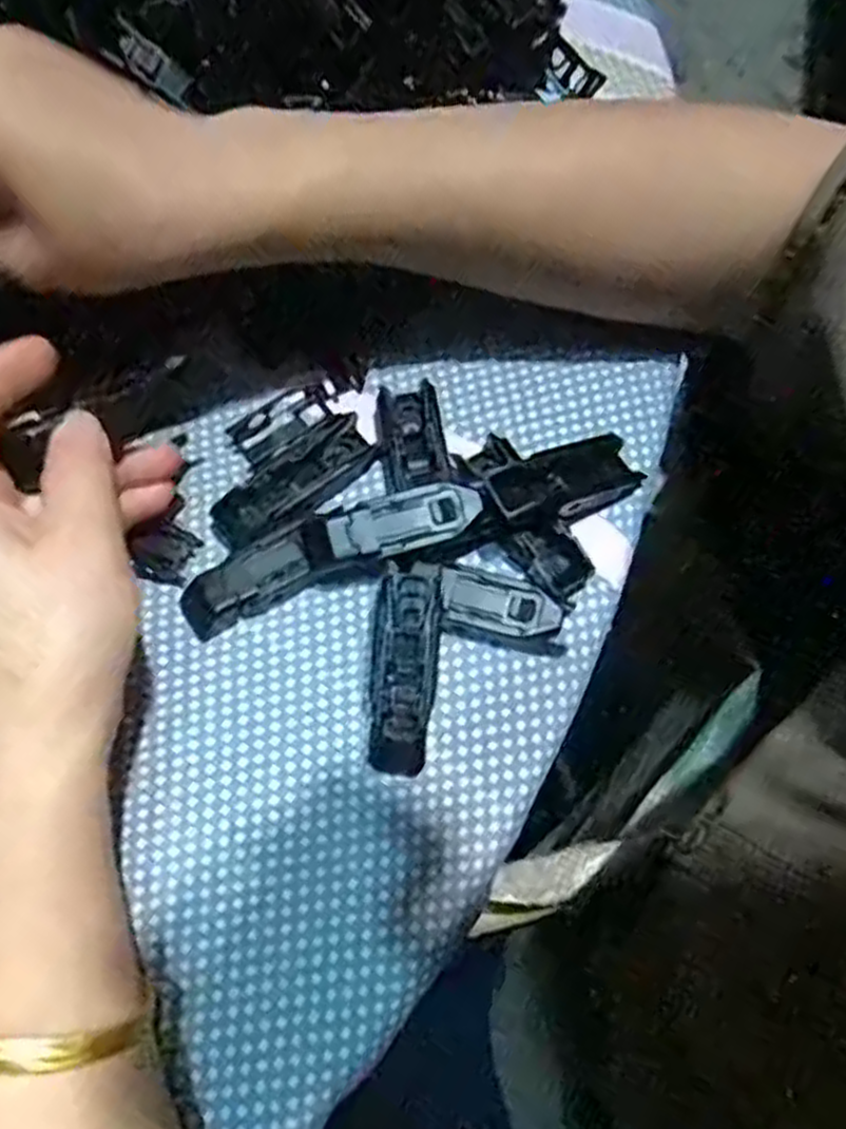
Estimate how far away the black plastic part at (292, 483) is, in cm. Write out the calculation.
Edges: (217, 536), (360, 436)
Actual size ≈ 6.6 cm
Apparent size = √((360 - 217)² + (536 - 436)²) = 174 px
Focal length ≈ 850 px
Depth = focal length · actual size / apparent size = 850 · 6.6 / 174 = 32.2 cm
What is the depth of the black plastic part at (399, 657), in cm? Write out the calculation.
Edges: (414, 565), (405, 777)
Actual size ≈ 7.2 cm
Apparent size = √((414 - 405)² + (777 - 565)²) = 212 px
Depth = focal length · actual size / apparent size = 850 · 7.2 / 212 = 28.9 cm
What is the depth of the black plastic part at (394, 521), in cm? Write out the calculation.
Edges: (329, 543), (481, 500)
Actual size ≈ 5.5 cm
Apparent size = √((481 - 329)² + (543 - 500)²) = 158 px
Depth = focal length · actual size / apparent size = 850 · 5.5 / 158 = 29.6 cm
